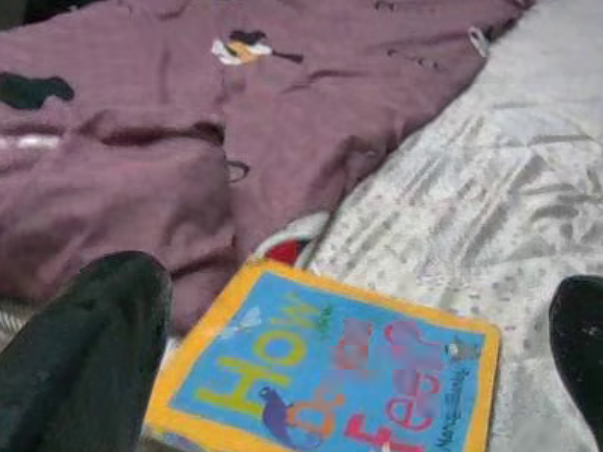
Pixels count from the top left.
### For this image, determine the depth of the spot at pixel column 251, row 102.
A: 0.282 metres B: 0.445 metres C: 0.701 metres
C

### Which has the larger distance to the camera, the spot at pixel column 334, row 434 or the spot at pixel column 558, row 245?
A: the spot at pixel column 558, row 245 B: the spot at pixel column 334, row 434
A

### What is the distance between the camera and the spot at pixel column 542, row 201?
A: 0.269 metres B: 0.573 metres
B

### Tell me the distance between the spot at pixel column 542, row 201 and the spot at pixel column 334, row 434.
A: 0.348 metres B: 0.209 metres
A

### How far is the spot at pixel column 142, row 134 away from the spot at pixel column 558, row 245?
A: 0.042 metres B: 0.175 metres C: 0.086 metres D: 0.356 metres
D

